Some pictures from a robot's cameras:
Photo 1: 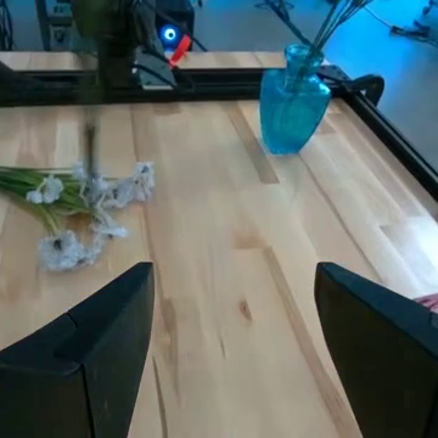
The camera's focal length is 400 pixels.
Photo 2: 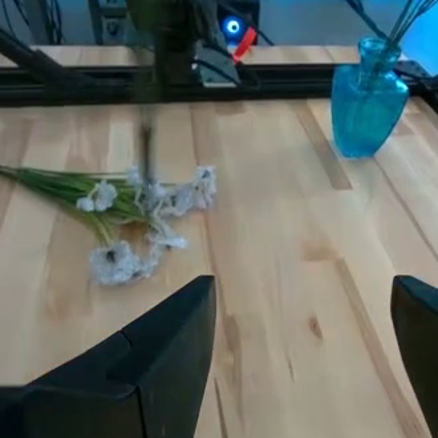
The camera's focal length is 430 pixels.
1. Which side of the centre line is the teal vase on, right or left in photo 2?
Right.
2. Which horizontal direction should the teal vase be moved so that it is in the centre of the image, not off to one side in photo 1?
Left.
